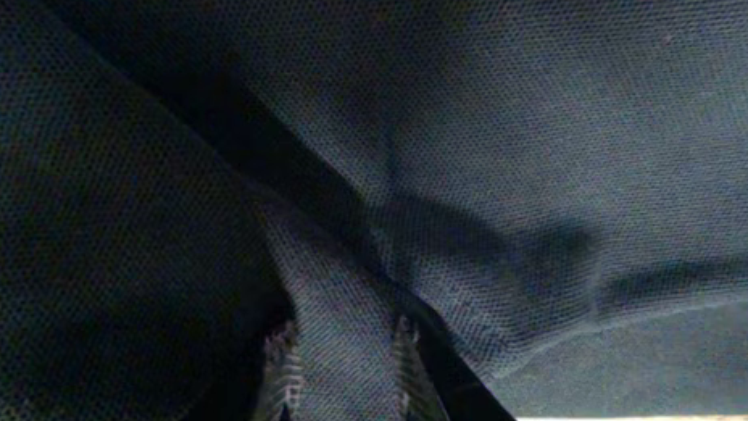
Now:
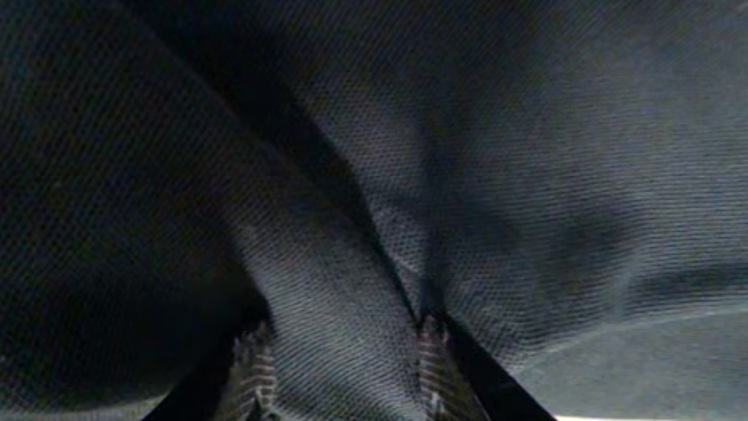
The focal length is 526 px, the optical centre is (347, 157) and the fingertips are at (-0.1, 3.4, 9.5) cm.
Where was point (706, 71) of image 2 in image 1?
[648, 94]
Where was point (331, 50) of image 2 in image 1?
[311, 96]
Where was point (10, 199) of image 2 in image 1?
[37, 249]
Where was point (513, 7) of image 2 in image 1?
[467, 50]
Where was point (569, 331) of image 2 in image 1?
[552, 331]
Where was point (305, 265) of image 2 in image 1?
[304, 288]
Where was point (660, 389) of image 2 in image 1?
[647, 386]
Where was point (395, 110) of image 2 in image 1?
[373, 143]
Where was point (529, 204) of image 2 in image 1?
[502, 218]
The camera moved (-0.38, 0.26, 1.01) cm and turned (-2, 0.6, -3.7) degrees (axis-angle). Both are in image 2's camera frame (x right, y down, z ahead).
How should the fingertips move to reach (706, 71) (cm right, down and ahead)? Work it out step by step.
Match in image 1: (648, 94)
Lens distortion: small
Without the rotation = (648, 94) rotated by (2, -0.6, 3.7) degrees = (646, 95)
Disparity in x = 646 − 706 = -60 px
Pixels from centre = 646 − 347 = 299 px
Depth = (focal length × move right − pixels from centre × move ahead) ÷ disparity = (526 × (-0.38) − 299 × 1.01) ÷ (-60) = (-199.88 − 301.99) ÷ (-60) = -501.87 ÷ (-60) = 8.4 cm
Right of the camera = (x − centre x) × depth ÷ focal length = (706 − 347) × 8.4 ÷ 526 = 5.7 cm
Down from the camera = (y − centre y) × depth ÷ focal length = (71 − 157) × 8.4 ÷ 526 = -1.4 cm
Offset = (right, down, depth) − fingertips = (5.7, -1.4, 8.4) − (-0.1, 3.4, 9.5) = (5.8, -4.8, -1.1) cm
If I closed now, would that point be between the fingertips? no
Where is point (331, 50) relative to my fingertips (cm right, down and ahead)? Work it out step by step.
Match in image 1: (311, 96)
Lens distortion: small
Without the rotation = (311, 96) rotated by (2, -0.6, 3.7) degrees = (310, 75)
Disparity in y = 75 − 50 = 25 px
Pixels from centre = 75 − 157 = -82 px
Depth = (focal length × move down − pixels from centre × move ahead) ÷ disparity = (526 × 0.26 − (-82) × 1.01) ÷ 25 = (136.76 − (-82.82)) ÷ 25 = 219.58 ÷ 25 = 8.8 cm
Right of the camera = (x − centre x) × depth ÷ focal length = (331 − 347) × 8.8 ÷ 526 = -0.3 cm
Down from the camera = (y − centre y) × depth ÷ focal length = (50 − 157) × 8.8 ÷ 526 = -1.8 cm
Offset = (right, down, depth) − fingertips = (-0.3, -1.8, 8.8) − (-0.1, 3.4, 9.5) = (-0.2, -5.2, -0.7) cm
If I closed now, would that point be between the fingertips? no
